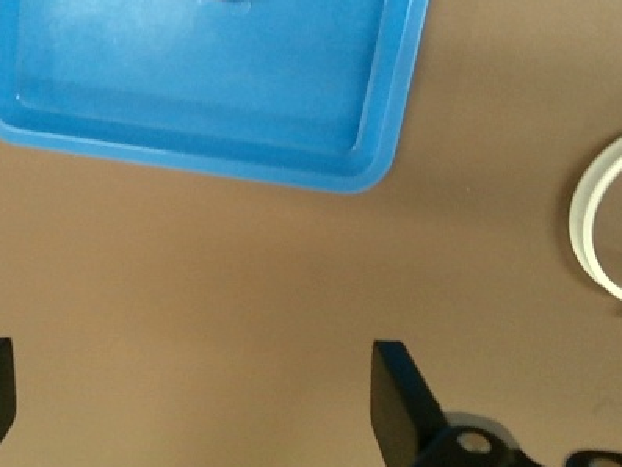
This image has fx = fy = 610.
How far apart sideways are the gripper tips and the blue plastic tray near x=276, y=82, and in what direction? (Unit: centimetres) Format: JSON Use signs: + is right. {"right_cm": 4.7}
